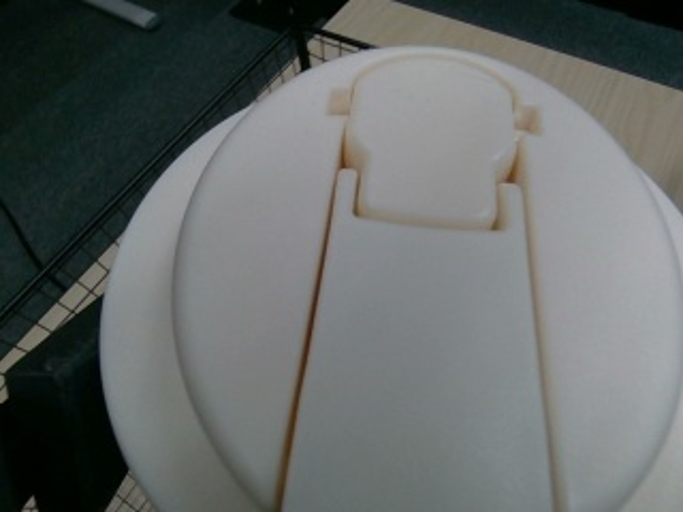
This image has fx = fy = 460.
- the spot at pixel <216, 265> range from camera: 2.6 in.
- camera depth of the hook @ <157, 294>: Hook not found.
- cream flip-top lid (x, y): <421, 297>
